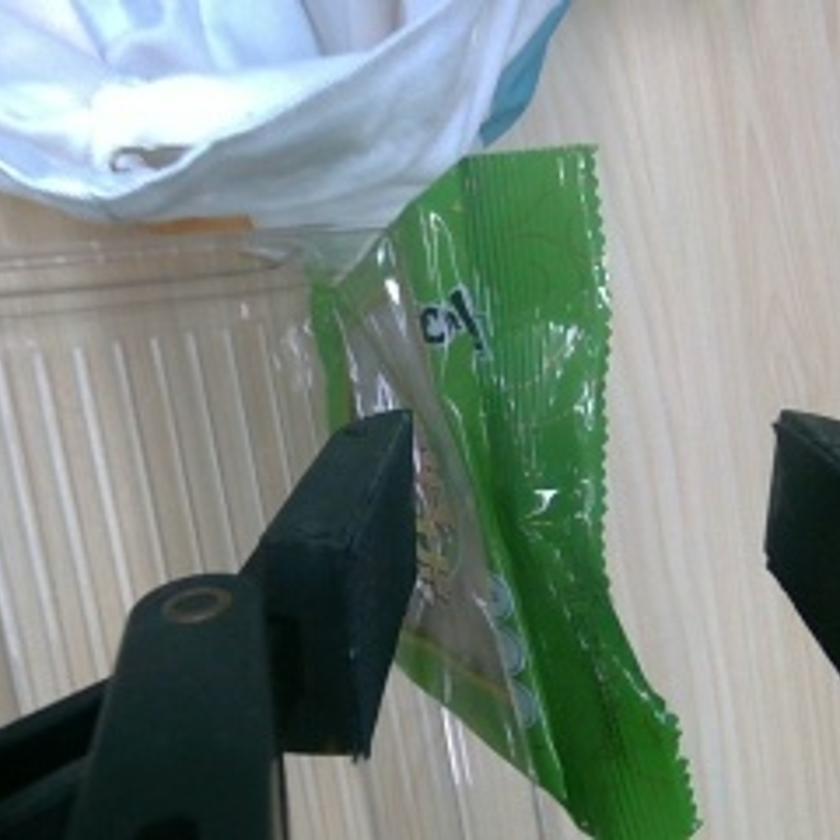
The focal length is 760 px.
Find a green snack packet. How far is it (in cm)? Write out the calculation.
Pixel: (463, 323)
Edges: (444, 180), (538, 782)
Span in pixels = √((538 − 444)² + (782 − 180)²) = 609 px
Actual span ≈ 10.3 cm
Distance = focal length × actual span ÷ span in pixels = 760 × 10.3 ÷ 609 = 12.9 cm
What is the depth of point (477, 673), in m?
0.149
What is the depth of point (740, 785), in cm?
32.0
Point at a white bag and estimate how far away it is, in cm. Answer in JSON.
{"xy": [285, 113], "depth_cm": 14.5}
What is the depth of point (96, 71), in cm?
17.7
